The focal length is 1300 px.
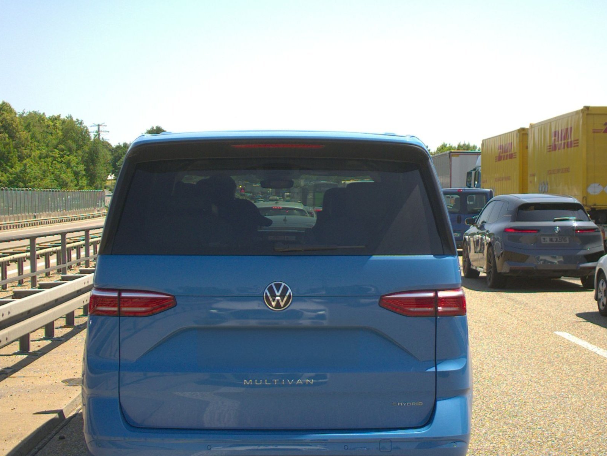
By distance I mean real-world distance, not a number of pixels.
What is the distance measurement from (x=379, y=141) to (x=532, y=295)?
51.6 ft

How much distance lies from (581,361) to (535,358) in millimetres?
529

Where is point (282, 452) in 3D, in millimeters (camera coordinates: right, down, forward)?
(-91, 982, 5746)

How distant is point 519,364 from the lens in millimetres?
12537

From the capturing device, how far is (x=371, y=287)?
5.82 metres

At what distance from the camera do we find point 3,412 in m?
9.00

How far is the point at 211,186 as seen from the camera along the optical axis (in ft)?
19.3

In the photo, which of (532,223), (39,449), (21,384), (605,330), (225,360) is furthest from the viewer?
(532,223)

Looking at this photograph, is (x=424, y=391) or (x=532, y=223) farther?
(x=532, y=223)

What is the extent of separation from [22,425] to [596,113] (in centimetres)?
2787

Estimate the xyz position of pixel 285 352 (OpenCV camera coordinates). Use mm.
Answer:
(-82, 560, 5906)

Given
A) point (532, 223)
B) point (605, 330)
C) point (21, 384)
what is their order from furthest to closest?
point (532, 223)
point (605, 330)
point (21, 384)

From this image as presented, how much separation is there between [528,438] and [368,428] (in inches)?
118

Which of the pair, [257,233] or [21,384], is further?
[21,384]

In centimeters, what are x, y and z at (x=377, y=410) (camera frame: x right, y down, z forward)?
(33, 81, 584)

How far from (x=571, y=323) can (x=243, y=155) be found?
37.8 ft

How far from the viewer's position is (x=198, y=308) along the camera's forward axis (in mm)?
5827

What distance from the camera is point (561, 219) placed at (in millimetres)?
22515

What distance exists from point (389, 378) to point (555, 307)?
13788 millimetres

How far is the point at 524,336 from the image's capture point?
15.2 meters

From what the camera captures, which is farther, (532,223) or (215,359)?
(532,223)

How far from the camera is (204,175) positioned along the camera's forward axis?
19.6 feet

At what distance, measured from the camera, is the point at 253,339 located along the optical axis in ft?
19.3
